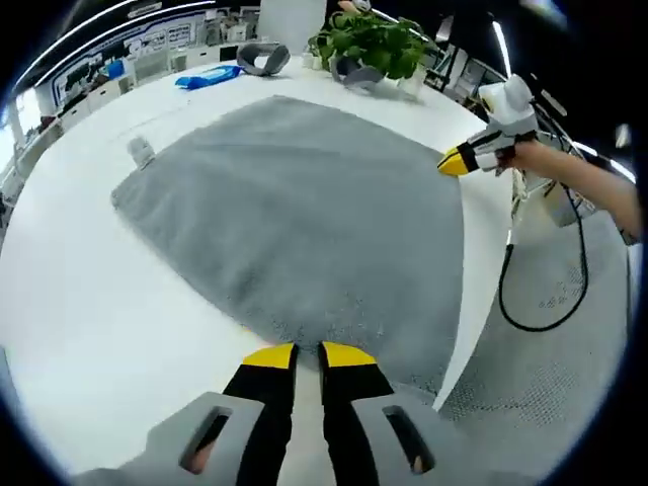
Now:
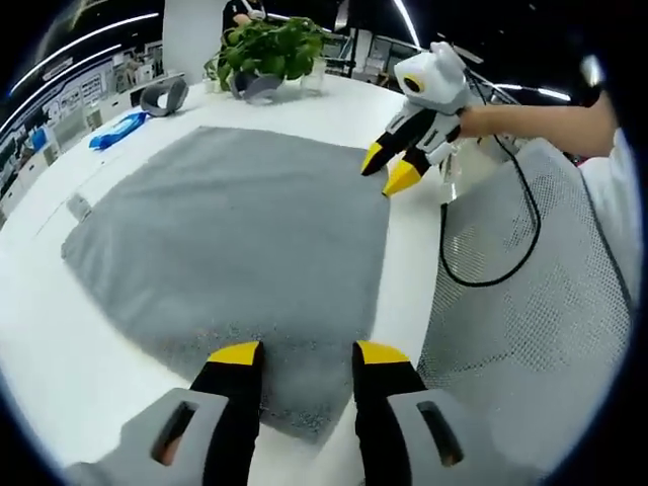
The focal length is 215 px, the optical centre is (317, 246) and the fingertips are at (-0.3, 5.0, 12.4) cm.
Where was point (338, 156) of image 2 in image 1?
[418, 153]
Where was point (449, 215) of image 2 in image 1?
[511, 257]
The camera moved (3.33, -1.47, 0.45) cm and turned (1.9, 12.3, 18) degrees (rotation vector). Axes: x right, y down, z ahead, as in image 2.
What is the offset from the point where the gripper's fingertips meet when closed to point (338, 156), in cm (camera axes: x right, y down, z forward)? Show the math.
Same point in image 1: (418, 153)
Lens distortion: too large to triangulate
Depth ≈ 30.2 cm
Right of the camera ≈ 3.2 cm
Down from the camera ≈ -13.6 cm
Offset = (right, down, depth) − fingertips = (3.2, -13.6, 30.2) − (-0.3, 5.0, 12.4) = (3.5, -18.6, 17.8) cm
Between the fingers? no
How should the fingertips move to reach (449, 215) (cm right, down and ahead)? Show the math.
Same point in image 1: (511, 257)
Lens distortion: too large to triangulate
Depth ≈ 24.1 cm
Right of the camera ≈ 17.3 cm
Down from the camera ≈ -4.1 cm
Offset = (right, down, depth) − fingertips = (17.3, -4.1, 24.1) − (-0.3, 5.0, 12.4) = (17.6, -9.1, 11.7) cm
Between the fingers? no
